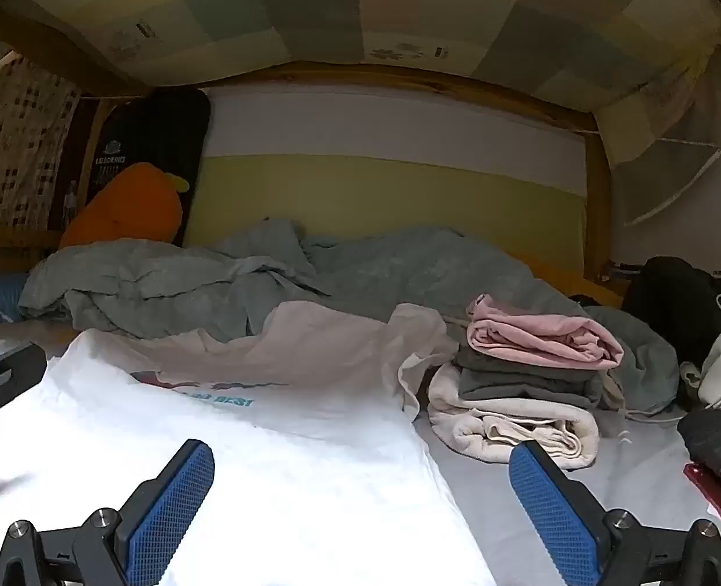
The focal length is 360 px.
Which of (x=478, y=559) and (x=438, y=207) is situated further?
(x=438, y=207)

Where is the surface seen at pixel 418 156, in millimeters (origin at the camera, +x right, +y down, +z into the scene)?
(193, -465, 1127)

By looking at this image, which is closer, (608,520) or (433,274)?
(608,520)

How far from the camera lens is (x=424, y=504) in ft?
0.643

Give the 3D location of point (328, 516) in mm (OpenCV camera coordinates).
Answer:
(-19, 131, 180)

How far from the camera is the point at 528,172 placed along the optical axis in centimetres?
113.3

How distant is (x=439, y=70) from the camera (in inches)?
38.52

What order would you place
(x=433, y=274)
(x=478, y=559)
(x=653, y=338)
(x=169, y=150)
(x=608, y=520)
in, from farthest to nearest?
(x=169, y=150) → (x=433, y=274) → (x=653, y=338) → (x=478, y=559) → (x=608, y=520)

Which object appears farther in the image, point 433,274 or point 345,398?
point 433,274

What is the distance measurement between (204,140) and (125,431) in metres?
1.162

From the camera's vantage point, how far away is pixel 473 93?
1070 mm

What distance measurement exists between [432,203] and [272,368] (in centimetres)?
83.7

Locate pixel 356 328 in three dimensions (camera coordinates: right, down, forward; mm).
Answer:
(-6, 54, 536)

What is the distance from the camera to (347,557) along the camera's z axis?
145mm

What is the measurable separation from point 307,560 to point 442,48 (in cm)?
111.3

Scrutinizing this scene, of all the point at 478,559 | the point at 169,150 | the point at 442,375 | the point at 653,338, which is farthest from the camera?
the point at 169,150

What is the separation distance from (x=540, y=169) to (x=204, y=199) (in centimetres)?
119.9

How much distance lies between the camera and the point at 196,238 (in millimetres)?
1127

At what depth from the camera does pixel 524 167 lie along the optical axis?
113.1cm

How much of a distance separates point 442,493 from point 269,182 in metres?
1.108

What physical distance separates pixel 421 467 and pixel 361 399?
0.160 metres

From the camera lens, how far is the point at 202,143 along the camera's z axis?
110.9 centimetres

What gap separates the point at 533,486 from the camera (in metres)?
0.082
